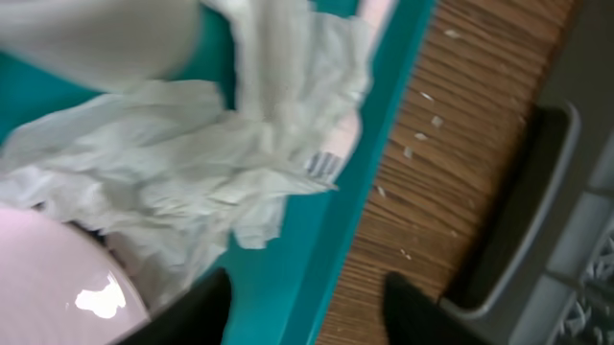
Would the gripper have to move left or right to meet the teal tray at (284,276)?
left
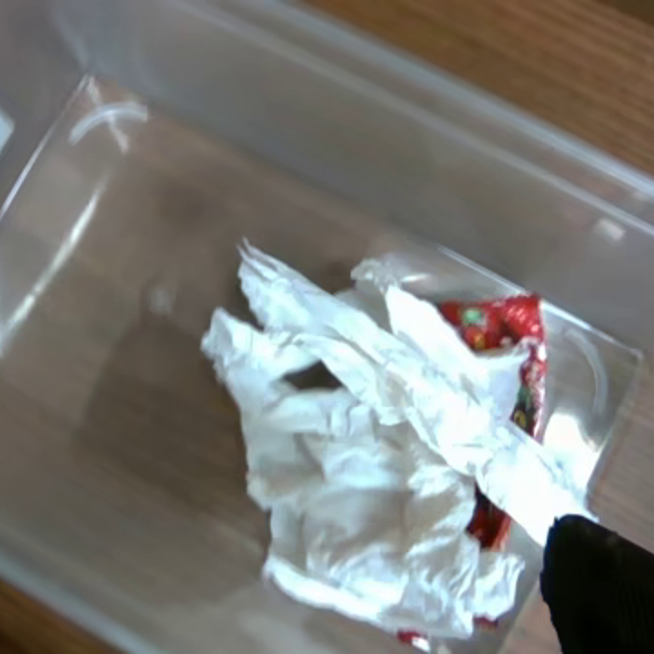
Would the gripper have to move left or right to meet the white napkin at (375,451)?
right
